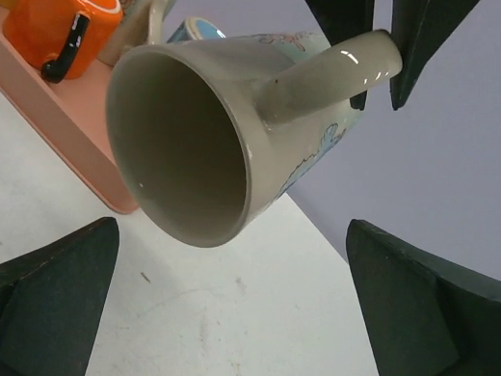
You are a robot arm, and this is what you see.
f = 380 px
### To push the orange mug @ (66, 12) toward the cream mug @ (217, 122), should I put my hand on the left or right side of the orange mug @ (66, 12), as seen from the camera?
Left.

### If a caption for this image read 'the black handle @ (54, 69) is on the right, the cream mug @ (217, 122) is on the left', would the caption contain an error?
Yes.

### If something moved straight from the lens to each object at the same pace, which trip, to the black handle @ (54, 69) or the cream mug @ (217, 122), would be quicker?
The cream mug.

